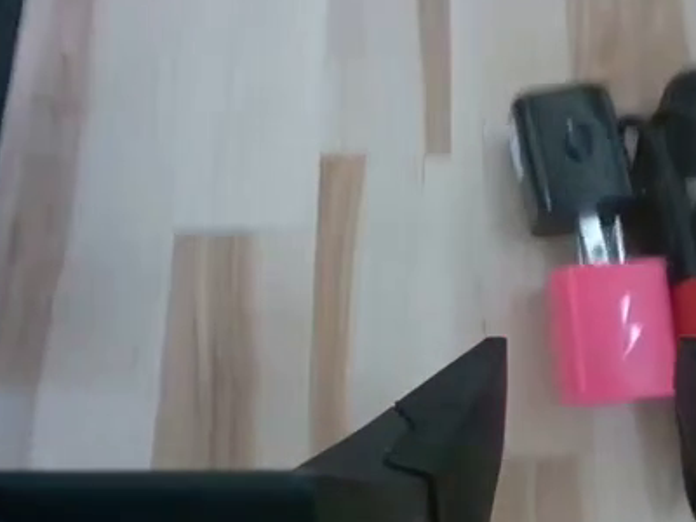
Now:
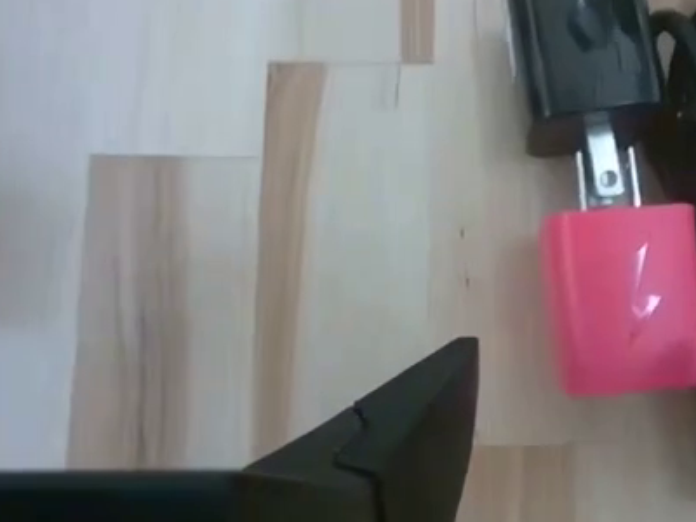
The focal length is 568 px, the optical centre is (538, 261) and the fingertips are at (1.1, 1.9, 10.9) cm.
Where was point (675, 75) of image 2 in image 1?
[640, 162]
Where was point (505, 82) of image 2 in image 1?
[509, 177]
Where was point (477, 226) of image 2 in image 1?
[491, 282]
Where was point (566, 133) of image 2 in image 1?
[563, 219]
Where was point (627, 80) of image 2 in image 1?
[607, 181]
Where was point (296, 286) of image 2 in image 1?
[345, 334]
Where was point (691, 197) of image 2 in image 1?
[658, 249]
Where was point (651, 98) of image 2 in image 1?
[626, 192]
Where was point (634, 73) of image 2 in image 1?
[612, 175]
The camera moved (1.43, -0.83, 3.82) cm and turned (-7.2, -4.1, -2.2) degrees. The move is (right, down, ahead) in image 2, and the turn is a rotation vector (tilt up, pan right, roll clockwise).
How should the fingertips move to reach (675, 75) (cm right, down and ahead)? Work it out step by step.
Same point in image 1: (640, 162)
Lens distortion: small
Without the rotation = (640, 162) rotated by (7.2, 4.1, 2.2) degrees = (692, 89)
Shift in x = 692 − 675 = 17 px
Pixels from centre = 692 − 538 = 154 px
Depth = (focal length × move right − pixels from centre × move ahead) ÷ shift = (568 × 1.43 − 154 × 3.82) ÷ 17 = (812.24 − 588.28) ÷ 17 = 223.96 ÷ 17 = 13.2 cm
Right of the camera = (x − centre x) × depth ÷ focal length = (675 − 538) × 13.2 ÷ 568 = 3.2 cm
Down from the camera = (y − centre y) × depth ÷ focal length = (75 − 261) × 13.2 ÷ 568 = -4.3 cm
Offset = (right, down, depth) − fingertips = (3.2, -4.3, 13.2) − (1.1, 1.9, 10.9) = (2.1, -6.2, 2.3) cm
If I closed now, would that point be between the fingertips? no
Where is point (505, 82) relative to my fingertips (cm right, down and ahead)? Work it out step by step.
Same point in image 1: (509, 177)
Lens distortion: small
Without the rotation = (509, 177) rotated by (7.2, 4.1, 2.2) degrees = (554, 102)
Shift in x = 554 − 505 = 49 px
Pixels from centre = 554 − 538 = 16 px
Depth = (focal length × move right − pixels from centre × move ahead) ÷ shift = (568 × 1.43 − 16 × 3.82) ÷ 49 = (812.24 − 61.12) ÷ 49 = 751.12 ÷ 49 = 15.3 cm
Right of the camera = (x − centre x) × depth ÷ focal length = (505 − 538) × 15.3 ÷ 568 = -0.9 cm
Down from the camera = (y − centre y) × depth ÷ focal length = (82 − 261) × 15.3 ÷ 568 = -4.8 cm
Offset = (right, down, depth) − fingertips = (-0.9, -4.8, 15.3) − (1.1, 1.9, 10.9) = (-2.0, -6.7, 4.4) cm
If I closed now, would that point be between the fingertips? no
